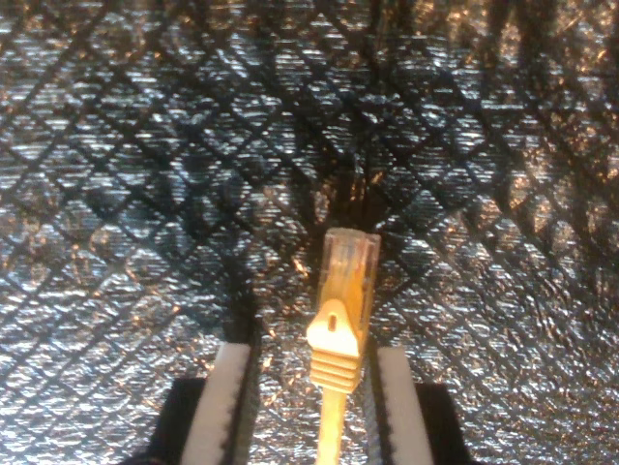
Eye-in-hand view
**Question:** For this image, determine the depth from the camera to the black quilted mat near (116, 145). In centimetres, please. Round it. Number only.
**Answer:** 12

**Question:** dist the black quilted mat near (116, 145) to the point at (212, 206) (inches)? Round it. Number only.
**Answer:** 1

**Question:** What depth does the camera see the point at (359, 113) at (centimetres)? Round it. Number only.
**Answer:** 12

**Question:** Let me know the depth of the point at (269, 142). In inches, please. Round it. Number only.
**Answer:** 5

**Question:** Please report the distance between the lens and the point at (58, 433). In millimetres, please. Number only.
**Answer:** 151

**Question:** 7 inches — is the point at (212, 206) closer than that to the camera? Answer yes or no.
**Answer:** yes

